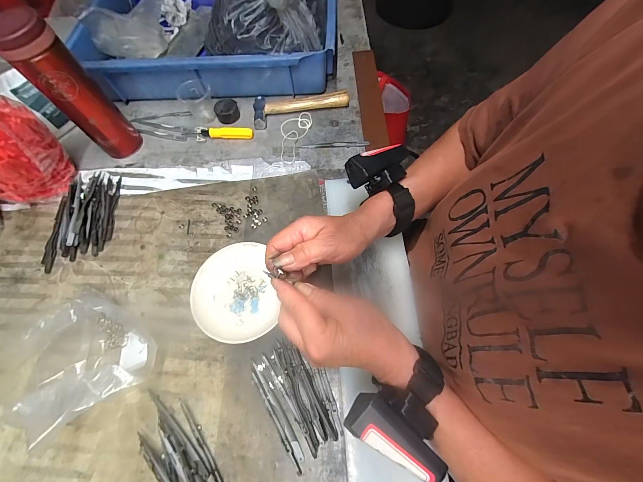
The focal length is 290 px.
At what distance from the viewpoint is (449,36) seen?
4.990 ft

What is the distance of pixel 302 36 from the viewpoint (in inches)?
16.79

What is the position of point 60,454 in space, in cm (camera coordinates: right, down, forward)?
(-26.9, 22.1, 30.1)

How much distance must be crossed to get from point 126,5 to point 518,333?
2.814ft

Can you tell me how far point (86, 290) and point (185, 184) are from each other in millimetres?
187

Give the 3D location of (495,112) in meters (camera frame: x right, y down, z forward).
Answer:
(0.170, -0.126, 0.284)

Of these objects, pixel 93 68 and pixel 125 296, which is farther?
pixel 93 68

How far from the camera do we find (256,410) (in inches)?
12.15

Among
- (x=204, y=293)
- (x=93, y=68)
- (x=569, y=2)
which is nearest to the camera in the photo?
(x=204, y=293)

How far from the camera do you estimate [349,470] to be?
0.912 ft

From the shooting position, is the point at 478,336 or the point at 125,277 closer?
the point at 478,336

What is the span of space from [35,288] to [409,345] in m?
0.466

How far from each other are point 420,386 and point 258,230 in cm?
26.9

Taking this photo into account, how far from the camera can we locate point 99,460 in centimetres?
29.9

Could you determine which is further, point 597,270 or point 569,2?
point 569,2

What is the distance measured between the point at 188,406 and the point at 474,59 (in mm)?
1861

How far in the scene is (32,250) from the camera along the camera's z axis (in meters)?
0.403

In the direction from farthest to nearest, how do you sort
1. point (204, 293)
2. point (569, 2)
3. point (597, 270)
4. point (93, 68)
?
point (569, 2), point (93, 68), point (204, 293), point (597, 270)

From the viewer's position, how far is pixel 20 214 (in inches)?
16.87

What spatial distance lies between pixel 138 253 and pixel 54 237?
0.128 metres

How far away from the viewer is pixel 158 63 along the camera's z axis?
44.6cm

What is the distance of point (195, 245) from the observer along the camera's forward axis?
39.7 cm

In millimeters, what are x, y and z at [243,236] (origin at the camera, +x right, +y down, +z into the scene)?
(-106, -6, 396)
